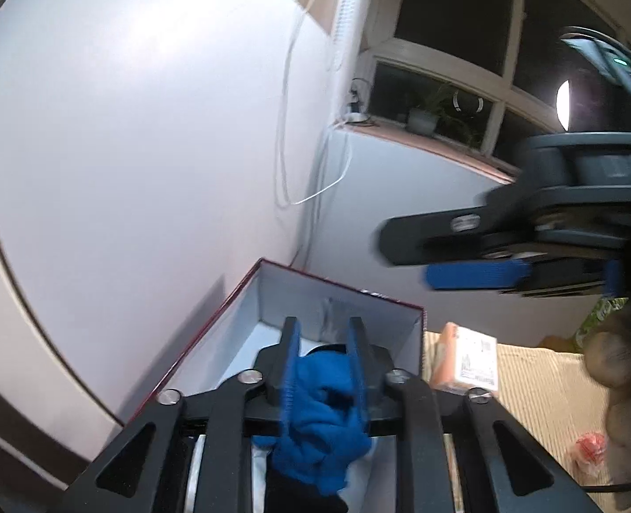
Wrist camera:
- What depth would a depth sensor at the camera report for pixel column 152, row 276? Report lengths in centimeters.
- Looks like 18.5cm.
- Range to pixel column 510, row 298? Report lengths in centimeters.
- 71.0cm from the camera.
- What is the distance between the camera and pixel column 327, row 209? Report lengths in centimeters.
- It's roughly 72.2cm from the lens.
- Depth difference? pixel column 390, row 127 vs. pixel column 431, row 164. Report lengths in centimeters.
- 35.7cm more distance.
- Say the depth of pixel column 472, row 356. Report lengths in centimeters.
- Somewhere near 29.4cm.
